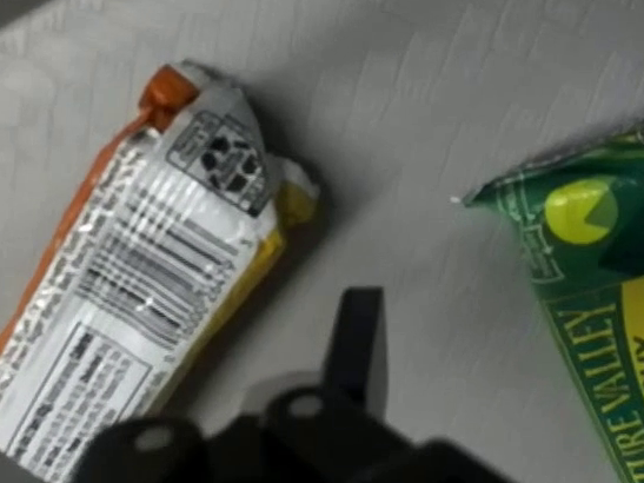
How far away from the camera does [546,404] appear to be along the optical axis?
0.214 metres

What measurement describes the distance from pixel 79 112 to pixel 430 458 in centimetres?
14.5

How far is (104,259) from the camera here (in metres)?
0.194

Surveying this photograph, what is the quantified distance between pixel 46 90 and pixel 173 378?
7.3 cm

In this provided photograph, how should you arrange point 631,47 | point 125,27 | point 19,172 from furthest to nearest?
1. point 19,172
2. point 125,27
3. point 631,47

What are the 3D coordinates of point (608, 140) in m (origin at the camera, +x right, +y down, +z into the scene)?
(0.058, -0.021, 0.169)

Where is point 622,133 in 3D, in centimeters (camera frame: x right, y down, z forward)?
(6.1, -2.2, 16.9)

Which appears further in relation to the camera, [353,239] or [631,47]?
[353,239]

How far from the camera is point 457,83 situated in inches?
7.20

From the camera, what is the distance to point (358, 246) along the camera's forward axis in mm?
207

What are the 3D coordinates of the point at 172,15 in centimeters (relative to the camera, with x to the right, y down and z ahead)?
(-3.2, -4.9, 19.4)

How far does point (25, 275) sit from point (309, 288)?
0.248ft

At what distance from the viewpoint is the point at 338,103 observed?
0.192 metres

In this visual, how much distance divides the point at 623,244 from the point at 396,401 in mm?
83

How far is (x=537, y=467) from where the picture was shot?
223 mm

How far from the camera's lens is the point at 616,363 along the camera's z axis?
179 millimetres

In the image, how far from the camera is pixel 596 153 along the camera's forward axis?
0.546 feet

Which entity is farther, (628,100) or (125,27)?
(125,27)

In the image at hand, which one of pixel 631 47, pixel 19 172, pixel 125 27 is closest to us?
pixel 631 47

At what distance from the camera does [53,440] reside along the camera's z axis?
22.0 cm

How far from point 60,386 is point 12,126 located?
63 mm

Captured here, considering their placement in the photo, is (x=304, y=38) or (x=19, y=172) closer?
(x=304, y=38)
